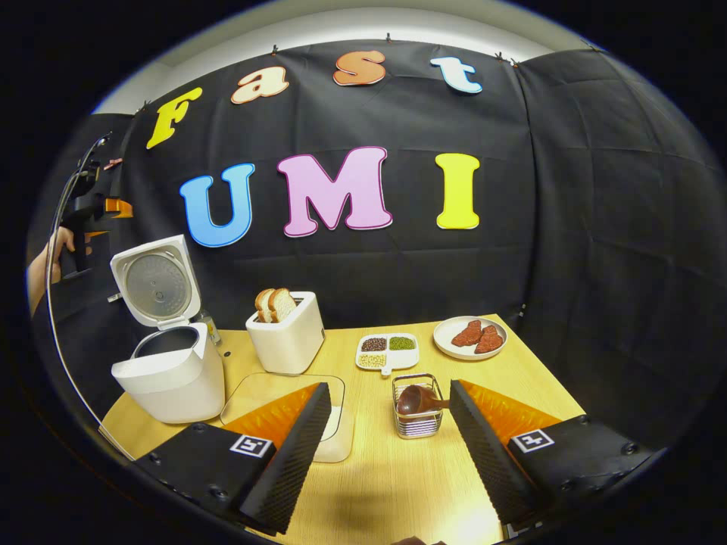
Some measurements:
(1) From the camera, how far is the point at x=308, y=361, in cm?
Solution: roughly 55.2 centimeters
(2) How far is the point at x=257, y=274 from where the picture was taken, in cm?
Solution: roughly 78.1 centimeters
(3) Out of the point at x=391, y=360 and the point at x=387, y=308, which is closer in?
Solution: the point at x=391, y=360
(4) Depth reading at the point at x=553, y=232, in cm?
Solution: roughly 68.6 centimeters
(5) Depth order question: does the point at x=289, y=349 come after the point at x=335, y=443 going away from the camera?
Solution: yes
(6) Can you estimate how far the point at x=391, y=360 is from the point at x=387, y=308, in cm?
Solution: roughly 30.9 centimeters
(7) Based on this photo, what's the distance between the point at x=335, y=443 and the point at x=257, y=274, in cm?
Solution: roughly 67.3 centimeters
